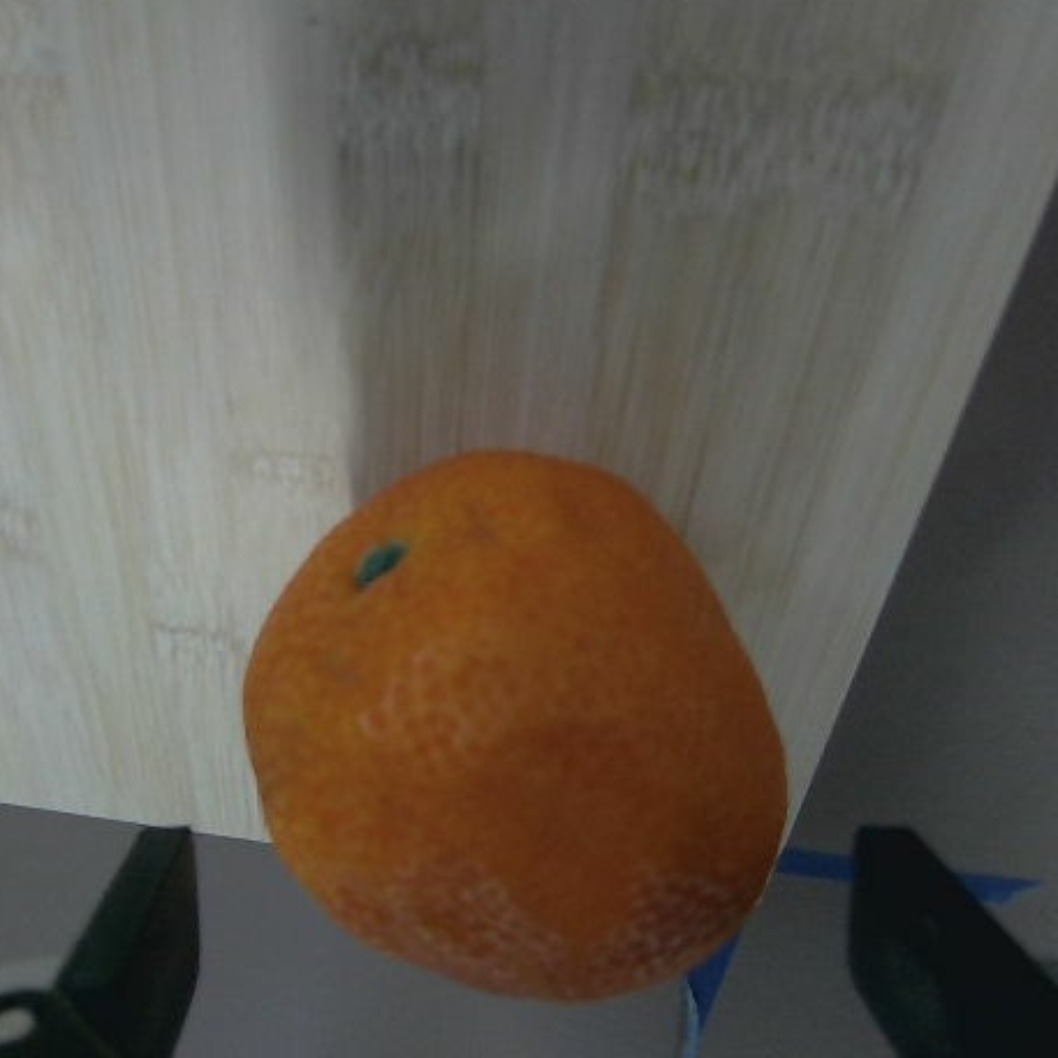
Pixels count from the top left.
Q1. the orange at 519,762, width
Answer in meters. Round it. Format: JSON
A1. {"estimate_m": 0.07}

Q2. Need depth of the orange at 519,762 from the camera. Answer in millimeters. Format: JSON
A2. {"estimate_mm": 123}

